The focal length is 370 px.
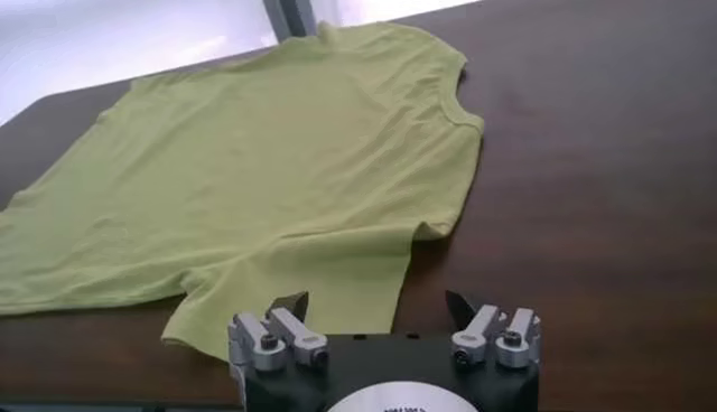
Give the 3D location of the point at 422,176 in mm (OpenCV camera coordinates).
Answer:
(62, -37, 372)

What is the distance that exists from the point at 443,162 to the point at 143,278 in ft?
1.07

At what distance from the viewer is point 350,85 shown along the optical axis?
51.6cm

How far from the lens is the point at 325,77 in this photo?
545 millimetres

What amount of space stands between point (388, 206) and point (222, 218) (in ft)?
0.62

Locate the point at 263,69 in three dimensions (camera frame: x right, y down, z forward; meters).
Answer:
(-0.159, -0.233, 0.600)

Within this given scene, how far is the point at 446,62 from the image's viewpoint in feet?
1.64

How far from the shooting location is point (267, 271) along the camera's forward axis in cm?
33.0

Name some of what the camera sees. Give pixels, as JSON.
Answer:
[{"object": "shirt", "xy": [280, 167]}]

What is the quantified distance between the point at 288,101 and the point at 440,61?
0.22 meters

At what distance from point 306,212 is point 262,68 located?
0.34 m

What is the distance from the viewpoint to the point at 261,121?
51.8 cm

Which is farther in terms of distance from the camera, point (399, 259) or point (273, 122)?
point (273, 122)

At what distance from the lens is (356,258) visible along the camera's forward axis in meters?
0.32

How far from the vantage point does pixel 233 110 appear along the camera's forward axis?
55.2cm

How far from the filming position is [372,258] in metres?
0.32

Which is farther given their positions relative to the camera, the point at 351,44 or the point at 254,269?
the point at 351,44
